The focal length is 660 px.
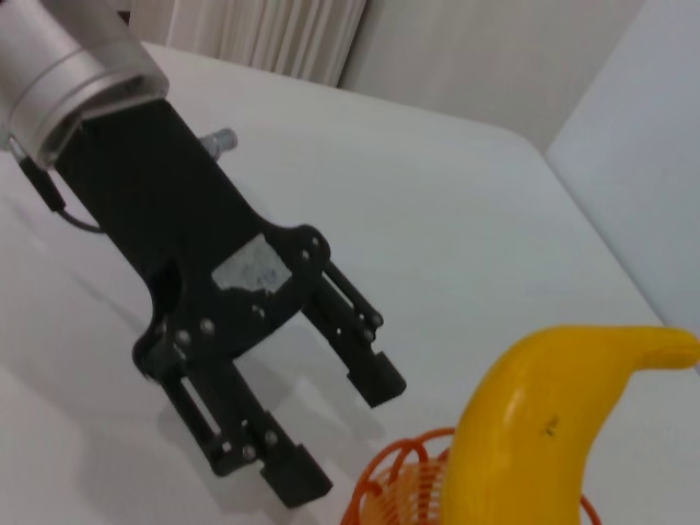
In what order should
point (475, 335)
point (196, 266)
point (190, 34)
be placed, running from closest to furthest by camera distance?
point (196, 266)
point (475, 335)
point (190, 34)

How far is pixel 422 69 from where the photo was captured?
1.377 m

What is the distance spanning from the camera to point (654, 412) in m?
0.412

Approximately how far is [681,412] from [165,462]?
32.0 centimetres

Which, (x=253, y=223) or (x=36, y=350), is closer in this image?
(x=253, y=223)

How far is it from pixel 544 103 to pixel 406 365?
0.697 meters

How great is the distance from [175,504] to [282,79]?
0.408 m

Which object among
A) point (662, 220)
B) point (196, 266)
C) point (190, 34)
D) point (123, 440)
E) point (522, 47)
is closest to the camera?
point (196, 266)

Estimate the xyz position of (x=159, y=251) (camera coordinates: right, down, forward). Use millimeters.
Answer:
(-66, -4, 224)

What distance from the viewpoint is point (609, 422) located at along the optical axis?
39.1cm

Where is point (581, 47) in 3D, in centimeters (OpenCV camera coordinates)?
(29.9, -28.7, 88.9)

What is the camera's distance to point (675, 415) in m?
0.419

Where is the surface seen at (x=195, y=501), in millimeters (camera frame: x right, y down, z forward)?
(-64, 95, 266)

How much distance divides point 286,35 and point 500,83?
2.524ft

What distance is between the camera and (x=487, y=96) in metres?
1.109

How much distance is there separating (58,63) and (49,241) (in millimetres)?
151

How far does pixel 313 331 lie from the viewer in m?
0.360

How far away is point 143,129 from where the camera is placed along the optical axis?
0.769 feet

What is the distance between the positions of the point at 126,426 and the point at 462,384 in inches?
7.08

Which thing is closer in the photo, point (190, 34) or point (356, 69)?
point (190, 34)

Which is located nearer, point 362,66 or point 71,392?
point 71,392

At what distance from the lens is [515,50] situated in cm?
104.2

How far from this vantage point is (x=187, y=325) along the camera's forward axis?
0.212m
